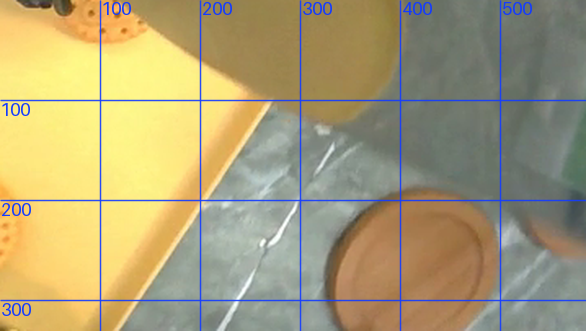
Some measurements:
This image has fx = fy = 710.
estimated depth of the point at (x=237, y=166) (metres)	0.324
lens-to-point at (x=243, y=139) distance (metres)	0.308
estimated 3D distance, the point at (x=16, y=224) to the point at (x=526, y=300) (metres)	0.272
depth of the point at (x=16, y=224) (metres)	0.285
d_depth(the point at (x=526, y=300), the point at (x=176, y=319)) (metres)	0.071
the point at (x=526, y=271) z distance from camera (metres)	0.407
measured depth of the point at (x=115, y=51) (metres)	0.282
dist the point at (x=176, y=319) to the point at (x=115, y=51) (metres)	0.135
